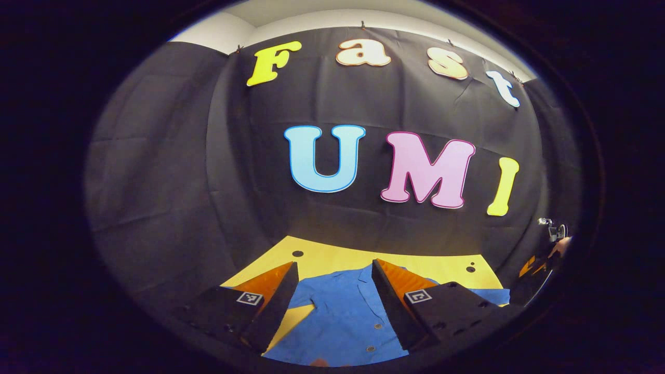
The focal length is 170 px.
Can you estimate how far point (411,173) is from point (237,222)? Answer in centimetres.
About 90.6 cm.
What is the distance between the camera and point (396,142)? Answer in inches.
About 21.4 in.
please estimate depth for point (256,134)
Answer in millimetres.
About 699 mm.
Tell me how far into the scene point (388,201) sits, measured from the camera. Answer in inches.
About 25.2 in.
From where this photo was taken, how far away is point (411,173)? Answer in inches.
About 22.3 in.
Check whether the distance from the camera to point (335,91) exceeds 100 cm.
No.
